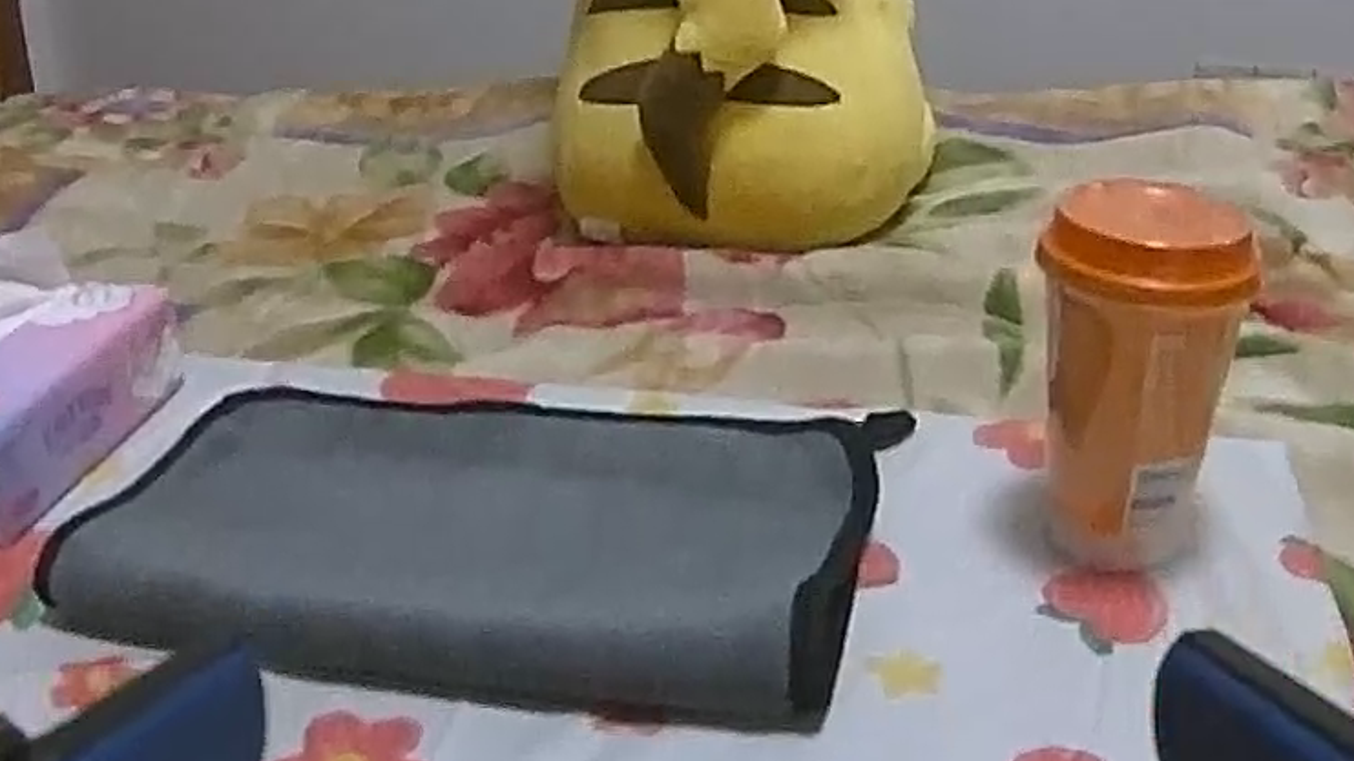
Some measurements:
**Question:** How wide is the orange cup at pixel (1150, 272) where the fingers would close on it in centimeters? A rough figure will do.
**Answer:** about 7 cm

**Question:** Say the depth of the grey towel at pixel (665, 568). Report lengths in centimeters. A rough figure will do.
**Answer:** about 48 cm

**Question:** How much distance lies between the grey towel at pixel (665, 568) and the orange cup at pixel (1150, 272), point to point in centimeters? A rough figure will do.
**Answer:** about 20 cm

